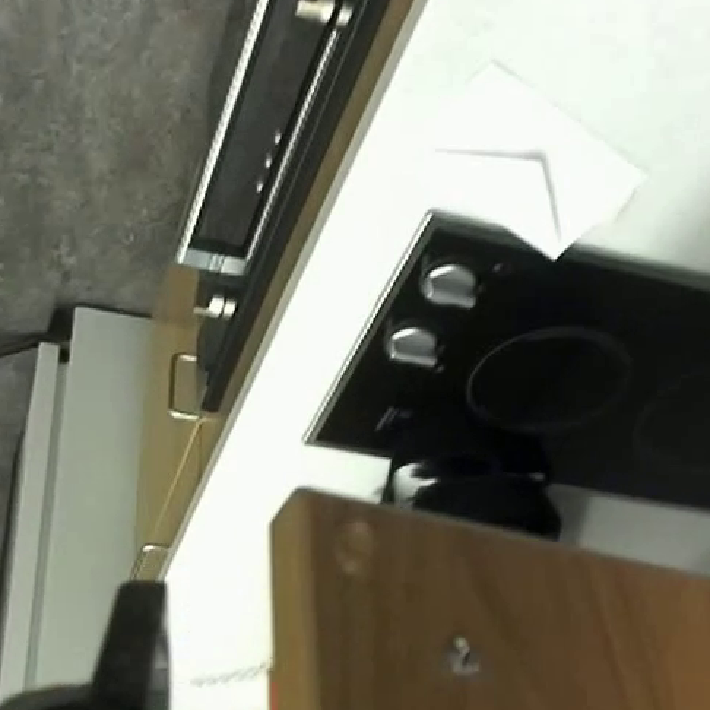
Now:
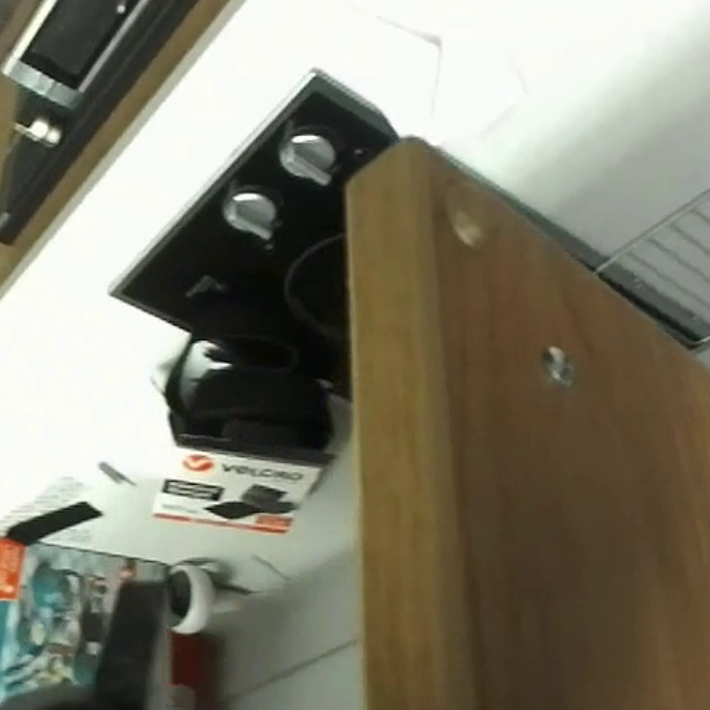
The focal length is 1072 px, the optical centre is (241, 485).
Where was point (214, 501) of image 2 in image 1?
hidden
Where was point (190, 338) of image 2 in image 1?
[392, 463]
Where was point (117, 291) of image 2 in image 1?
[311, 439]
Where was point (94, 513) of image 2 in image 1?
hidden
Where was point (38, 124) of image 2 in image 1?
[215, 302]
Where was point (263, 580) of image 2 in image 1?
hidden
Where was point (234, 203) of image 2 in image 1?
[393, 342]
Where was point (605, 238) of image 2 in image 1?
out of view
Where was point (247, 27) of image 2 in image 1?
[358, 195]
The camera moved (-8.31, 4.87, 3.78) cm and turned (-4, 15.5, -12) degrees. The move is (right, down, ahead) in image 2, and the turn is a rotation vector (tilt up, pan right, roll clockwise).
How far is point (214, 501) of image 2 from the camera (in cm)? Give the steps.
Same point in image 1: hidden, so can't triangulate
Estimated depth ≈ 120.4 cm
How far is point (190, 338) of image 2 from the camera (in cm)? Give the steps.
Same point in image 1: (392, 463)
Lens distortion: small
Without the rotation = (392, 463) rotated by (4, -15.5, 12) degrees = (111, 390)
Parallax in x = 111 - 190 = -79 px
Pixels from centre = 111 - 241 = -130 px
Depth = (focal length × move right - pixels from centre × move ahead) / parallax = (1072 × (-8.31) - (-130) × 3.78) / (-79) = (-8908.32 - (-491.4)) / (-79) = -8416.92 / (-79) = 106.5 cm
